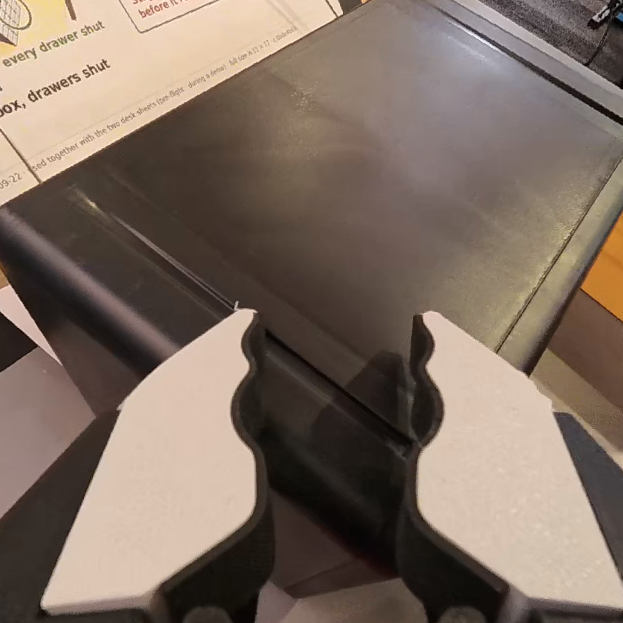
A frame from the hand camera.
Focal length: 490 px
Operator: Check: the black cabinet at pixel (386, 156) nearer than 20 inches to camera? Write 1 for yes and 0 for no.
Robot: 1
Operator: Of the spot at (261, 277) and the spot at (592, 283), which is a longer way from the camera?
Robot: The spot at (592, 283) lies farther out.
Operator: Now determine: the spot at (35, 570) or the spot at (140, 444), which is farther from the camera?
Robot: the spot at (140, 444)
